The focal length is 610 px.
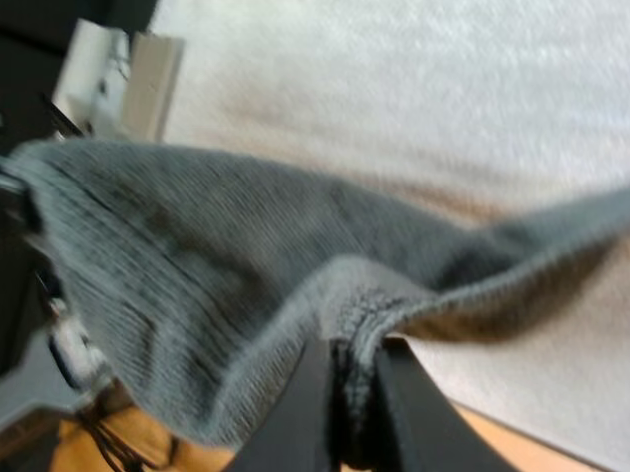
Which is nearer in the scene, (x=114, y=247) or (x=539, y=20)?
(x=114, y=247)

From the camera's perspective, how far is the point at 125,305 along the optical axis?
0.157m

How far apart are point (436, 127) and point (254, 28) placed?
9.71 inches

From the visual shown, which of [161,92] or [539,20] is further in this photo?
[161,92]

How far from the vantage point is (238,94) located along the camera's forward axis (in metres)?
0.628

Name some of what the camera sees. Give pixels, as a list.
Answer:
- towel (194,276)

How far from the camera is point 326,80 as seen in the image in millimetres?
557

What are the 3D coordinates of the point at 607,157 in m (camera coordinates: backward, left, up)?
(-0.400, -0.191, 0.051)

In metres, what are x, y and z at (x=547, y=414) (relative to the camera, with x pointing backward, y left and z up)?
(-0.404, -0.154, -0.119)

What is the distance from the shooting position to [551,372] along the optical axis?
0.405m

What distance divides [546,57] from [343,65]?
7.10 inches

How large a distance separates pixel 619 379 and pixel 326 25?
1.258 feet

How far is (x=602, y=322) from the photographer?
389mm

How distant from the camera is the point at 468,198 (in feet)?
1.499

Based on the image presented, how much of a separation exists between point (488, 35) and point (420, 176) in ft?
0.381

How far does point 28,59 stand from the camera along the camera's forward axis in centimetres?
124.8

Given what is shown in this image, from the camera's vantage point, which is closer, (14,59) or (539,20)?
(539,20)

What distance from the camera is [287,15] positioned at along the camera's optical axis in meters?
0.598
